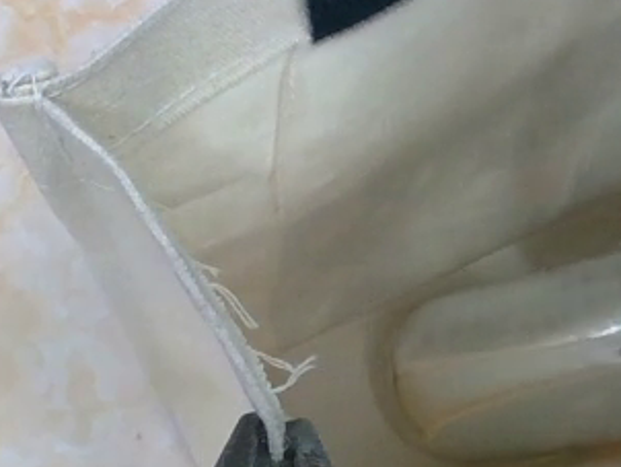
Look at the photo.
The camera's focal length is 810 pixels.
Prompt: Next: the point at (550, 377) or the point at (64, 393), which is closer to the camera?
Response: That would be the point at (550, 377).

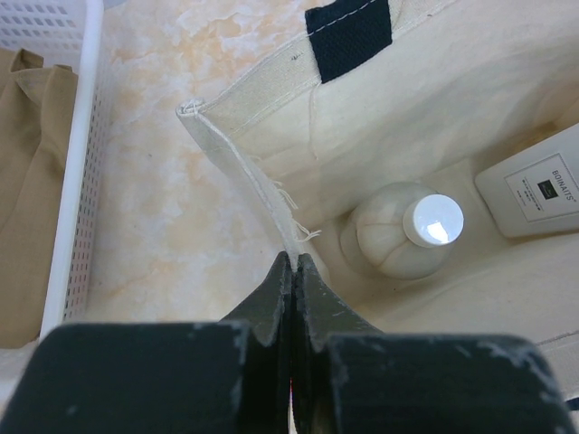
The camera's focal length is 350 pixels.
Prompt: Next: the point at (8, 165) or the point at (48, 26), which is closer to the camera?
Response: That would be the point at (8, 165).

